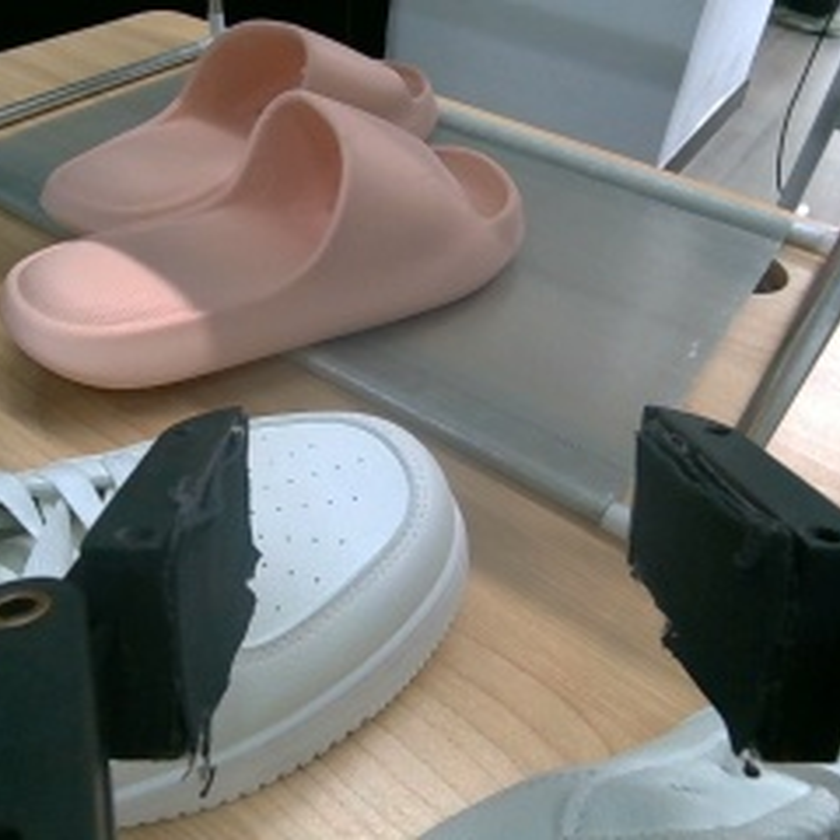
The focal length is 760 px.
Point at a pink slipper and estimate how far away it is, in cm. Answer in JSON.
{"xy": [358, 229], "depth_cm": 31.3}
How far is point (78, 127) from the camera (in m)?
0.487
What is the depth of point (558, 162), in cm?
47.6
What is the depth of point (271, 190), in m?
0.363
